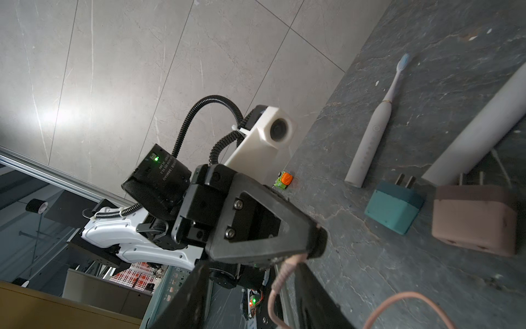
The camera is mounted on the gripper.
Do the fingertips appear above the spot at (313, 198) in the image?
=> No.
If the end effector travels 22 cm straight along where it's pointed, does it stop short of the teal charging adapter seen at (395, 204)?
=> No.
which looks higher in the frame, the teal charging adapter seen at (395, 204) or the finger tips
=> The teal charging adapter seen at (395, 204) is higher in the frame.
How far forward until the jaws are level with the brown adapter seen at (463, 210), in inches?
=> Around 2.2 in forward.
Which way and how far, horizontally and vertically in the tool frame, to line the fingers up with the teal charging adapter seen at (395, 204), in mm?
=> You'd move 154 mm right and 38 mm down.
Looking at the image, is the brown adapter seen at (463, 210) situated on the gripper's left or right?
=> Confirmed: right.
